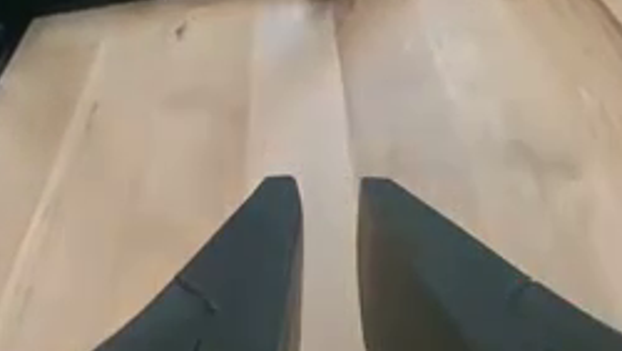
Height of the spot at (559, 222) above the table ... 0.0 centimeters
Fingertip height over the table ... 13.2 centimeters
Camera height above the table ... 20.4 centimeters
